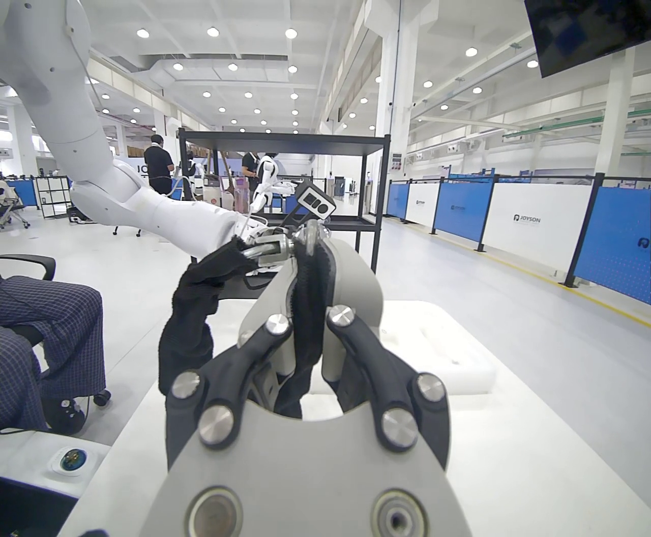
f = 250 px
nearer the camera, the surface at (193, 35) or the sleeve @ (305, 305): the sleeve @ (305, 305)
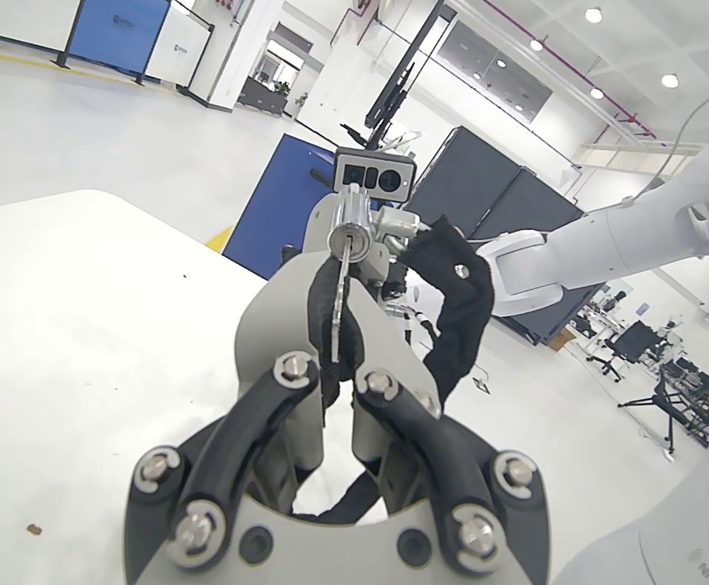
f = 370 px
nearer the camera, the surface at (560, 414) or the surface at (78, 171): the surface at (78, 171)
